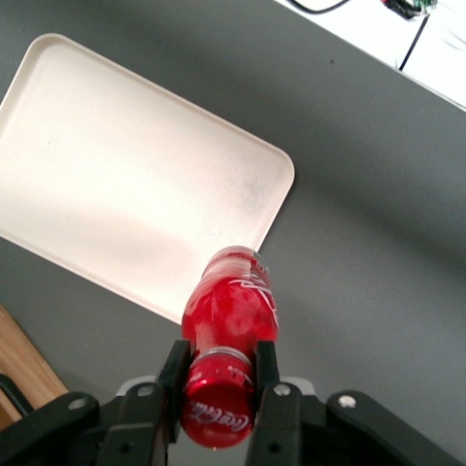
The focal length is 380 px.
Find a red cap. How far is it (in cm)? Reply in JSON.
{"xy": [218, 405], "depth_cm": 12.0}
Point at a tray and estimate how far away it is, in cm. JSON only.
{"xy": [104, 174], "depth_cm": 49.5}
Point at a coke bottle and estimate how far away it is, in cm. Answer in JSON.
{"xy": [229, 315], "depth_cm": 16.3}
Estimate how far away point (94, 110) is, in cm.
49.0
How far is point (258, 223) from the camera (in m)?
0.506
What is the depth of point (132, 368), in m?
0.511
